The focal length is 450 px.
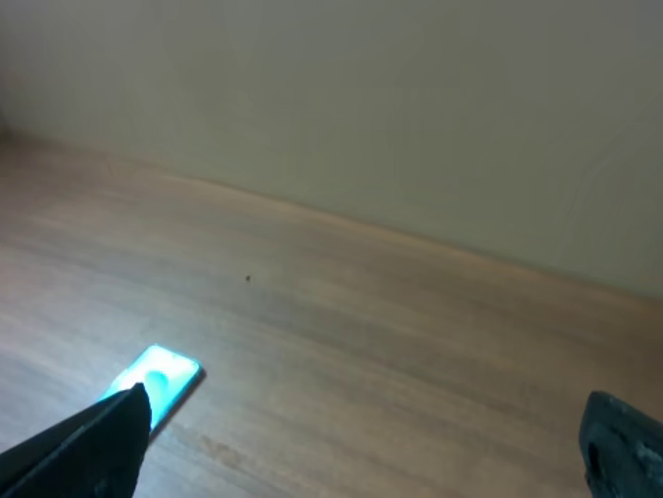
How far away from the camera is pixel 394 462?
399mm

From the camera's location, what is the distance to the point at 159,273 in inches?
23.67

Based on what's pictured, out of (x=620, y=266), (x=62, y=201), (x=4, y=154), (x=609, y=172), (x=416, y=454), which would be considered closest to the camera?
(x=416, y=454)

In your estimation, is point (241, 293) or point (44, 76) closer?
point (241, 293)

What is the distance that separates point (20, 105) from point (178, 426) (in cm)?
76.9

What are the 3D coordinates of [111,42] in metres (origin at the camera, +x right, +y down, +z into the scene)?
(-0.328, -0.309, 0.691)

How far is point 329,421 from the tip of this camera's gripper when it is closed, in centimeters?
36.2

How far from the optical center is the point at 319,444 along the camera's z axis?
41.4 centimetres

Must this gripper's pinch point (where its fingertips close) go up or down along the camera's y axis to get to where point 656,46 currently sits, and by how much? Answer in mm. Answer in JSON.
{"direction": "up", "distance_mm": 226}

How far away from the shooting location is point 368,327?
20.58 inches

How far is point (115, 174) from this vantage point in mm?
800

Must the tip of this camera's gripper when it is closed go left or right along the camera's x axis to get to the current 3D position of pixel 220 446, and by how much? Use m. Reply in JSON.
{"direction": "left", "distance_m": 0.108}

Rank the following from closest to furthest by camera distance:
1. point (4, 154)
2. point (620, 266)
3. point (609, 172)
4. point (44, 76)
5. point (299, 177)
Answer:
point (609, 172), point (620, 266), point (299, 177), point (44, 76), point (4, 154)

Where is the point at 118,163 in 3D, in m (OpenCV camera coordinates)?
(-0.381, -0.152, 0.831)

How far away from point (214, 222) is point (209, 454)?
0.363 metres

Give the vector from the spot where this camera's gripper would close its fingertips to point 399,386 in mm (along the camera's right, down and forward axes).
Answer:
(64, 108, 365)

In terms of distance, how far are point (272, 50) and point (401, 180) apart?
0.236 metres

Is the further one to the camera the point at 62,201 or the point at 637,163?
the point at 62,201

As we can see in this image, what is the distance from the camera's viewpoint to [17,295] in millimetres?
574

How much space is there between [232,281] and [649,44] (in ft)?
1.714

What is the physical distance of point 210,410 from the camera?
0.445 meters

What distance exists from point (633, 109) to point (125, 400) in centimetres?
52.1

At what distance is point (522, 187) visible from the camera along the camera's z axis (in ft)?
1.757

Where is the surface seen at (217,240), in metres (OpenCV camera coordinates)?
(-0.161, -0.013, 0.655)

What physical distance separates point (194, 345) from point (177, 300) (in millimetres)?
77

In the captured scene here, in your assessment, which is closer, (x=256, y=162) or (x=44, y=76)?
(x=256, y=162)

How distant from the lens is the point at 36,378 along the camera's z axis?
47.9cm
